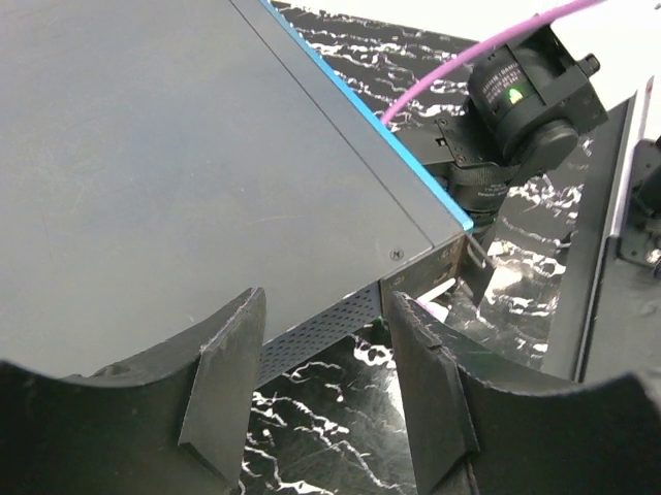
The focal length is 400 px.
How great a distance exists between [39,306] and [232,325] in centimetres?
12.2

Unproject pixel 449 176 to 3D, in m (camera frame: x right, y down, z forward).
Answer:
(0.091, -0.058, 0.312)

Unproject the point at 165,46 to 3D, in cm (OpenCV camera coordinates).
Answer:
(-10.8, -13.3, 25.9)

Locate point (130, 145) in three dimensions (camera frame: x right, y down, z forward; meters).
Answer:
(-0.110, -0.058, 0.218)

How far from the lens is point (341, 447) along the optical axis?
43.5cm

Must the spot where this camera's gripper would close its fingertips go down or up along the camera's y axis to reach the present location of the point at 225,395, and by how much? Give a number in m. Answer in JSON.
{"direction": "down", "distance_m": 0.018}

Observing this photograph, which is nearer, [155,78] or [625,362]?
[155,78]

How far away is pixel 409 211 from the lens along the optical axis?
17.2 cm

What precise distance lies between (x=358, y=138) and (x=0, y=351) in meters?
0.183

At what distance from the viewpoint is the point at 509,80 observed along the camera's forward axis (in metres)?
0.268

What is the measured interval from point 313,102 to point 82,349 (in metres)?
0.159

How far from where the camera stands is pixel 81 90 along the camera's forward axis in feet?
0.819

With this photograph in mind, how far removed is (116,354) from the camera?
0.159 meters

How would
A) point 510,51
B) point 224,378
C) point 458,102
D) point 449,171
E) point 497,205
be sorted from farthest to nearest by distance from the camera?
point 458,102 → point 497,205 → point 449,171 → point 510,51 → point 224,378

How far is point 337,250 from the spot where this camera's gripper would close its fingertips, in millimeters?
27

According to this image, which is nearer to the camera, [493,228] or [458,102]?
[493,228]

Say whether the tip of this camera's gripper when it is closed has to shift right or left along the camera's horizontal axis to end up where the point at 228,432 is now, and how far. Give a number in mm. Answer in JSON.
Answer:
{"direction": "left", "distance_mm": 26}

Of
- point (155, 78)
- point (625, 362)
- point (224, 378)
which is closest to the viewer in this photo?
point (224, 378)

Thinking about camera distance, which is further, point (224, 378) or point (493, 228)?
point (493, 228)

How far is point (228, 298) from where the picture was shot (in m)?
0.164

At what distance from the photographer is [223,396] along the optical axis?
0.101 m

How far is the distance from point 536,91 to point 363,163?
0.482 feet

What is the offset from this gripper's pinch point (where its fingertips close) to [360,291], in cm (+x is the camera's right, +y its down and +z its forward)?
(1.3, -0.3, 1.0)

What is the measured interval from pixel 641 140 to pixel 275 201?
0.614 metres

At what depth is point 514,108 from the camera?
0.866 feet

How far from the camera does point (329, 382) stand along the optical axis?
0.466m

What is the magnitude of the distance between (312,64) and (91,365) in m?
0.188
